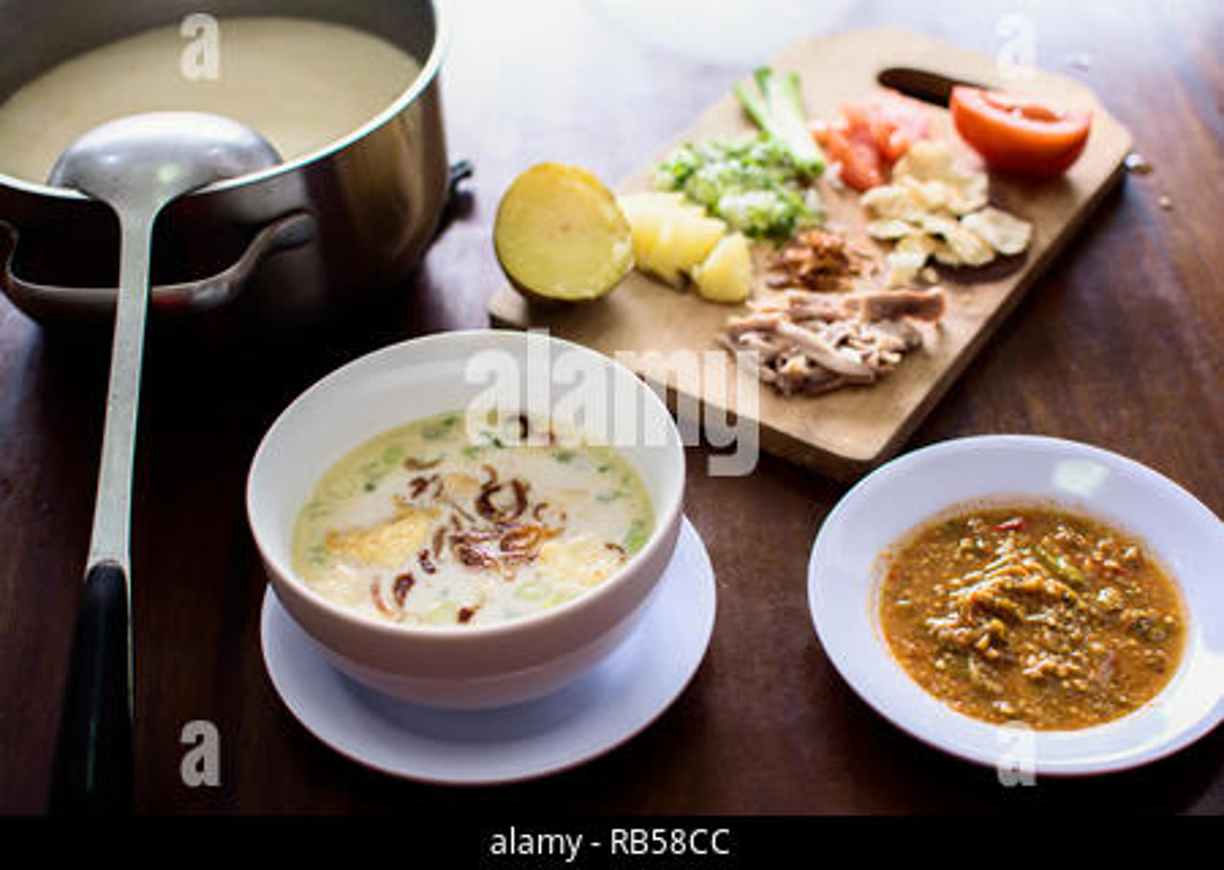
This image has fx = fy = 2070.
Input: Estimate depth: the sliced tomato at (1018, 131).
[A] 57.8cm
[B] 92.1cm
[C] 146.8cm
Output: B
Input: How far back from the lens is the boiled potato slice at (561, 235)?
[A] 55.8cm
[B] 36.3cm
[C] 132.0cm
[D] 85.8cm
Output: D
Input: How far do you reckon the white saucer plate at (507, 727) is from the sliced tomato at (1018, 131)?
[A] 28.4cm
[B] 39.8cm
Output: B
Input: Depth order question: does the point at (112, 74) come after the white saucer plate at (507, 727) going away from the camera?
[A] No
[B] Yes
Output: B
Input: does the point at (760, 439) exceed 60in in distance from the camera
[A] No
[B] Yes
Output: A
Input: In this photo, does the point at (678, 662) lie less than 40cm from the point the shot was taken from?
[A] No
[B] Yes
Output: A
